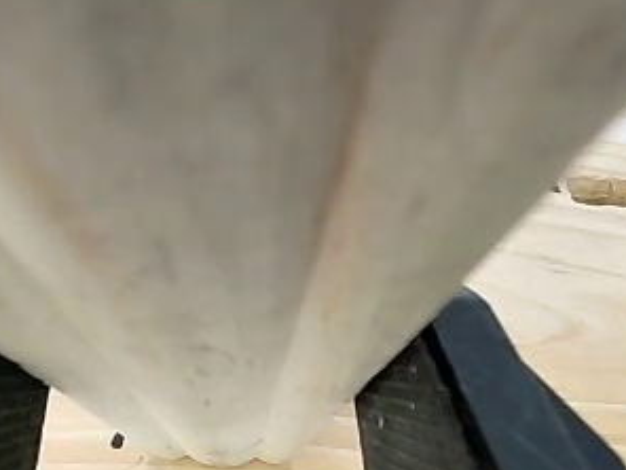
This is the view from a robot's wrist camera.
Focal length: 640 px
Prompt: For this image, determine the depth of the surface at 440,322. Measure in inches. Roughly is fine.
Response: 3 inches

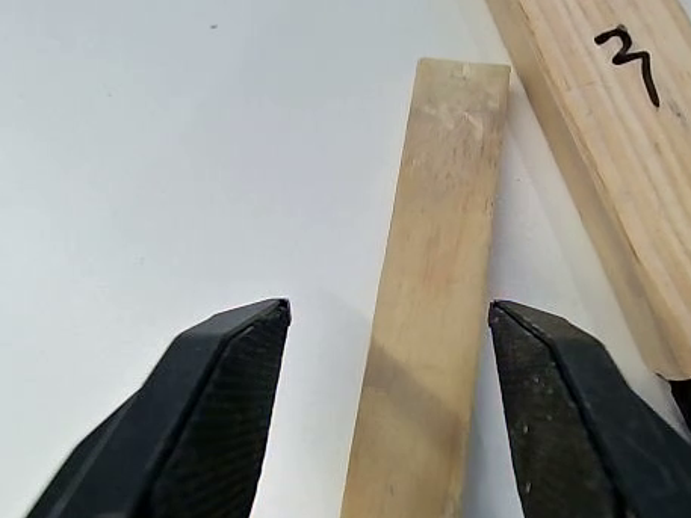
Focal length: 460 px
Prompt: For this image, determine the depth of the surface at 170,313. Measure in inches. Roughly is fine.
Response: 5 inches

